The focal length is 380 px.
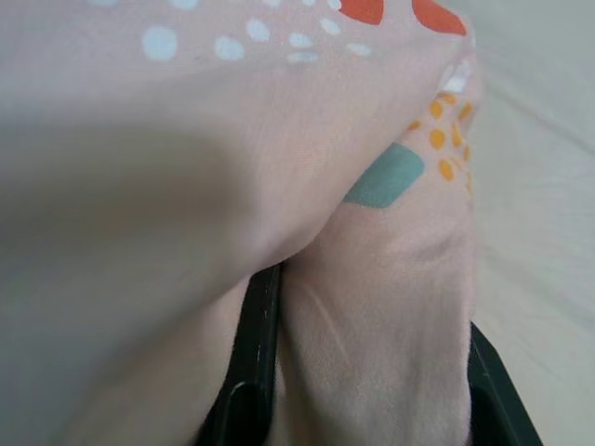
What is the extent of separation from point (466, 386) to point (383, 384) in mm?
14

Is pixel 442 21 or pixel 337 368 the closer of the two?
pixel 337 368

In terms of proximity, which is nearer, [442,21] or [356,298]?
[356,298]

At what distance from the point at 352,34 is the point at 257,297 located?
6.5 centimetres

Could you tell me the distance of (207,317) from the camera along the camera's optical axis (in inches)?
2.82

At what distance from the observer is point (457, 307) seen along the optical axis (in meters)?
0.072

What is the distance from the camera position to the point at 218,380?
0.067 meters

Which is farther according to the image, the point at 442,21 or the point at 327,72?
the point at 442,21

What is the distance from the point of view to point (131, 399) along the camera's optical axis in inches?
2.53

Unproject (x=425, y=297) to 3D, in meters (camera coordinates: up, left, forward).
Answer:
(-0.016, -0.026, 0.075)

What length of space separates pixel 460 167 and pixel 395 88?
31mm

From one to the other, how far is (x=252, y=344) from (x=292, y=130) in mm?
41

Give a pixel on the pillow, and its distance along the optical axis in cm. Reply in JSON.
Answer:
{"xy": [372, 279], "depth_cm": 7.9}

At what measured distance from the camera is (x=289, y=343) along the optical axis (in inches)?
3.01

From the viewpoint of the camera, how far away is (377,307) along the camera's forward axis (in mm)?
76

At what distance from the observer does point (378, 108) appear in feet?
0.264

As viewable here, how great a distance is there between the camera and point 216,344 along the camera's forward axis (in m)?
0.071

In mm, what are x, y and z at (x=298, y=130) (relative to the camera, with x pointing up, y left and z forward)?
(16, -1, 68)
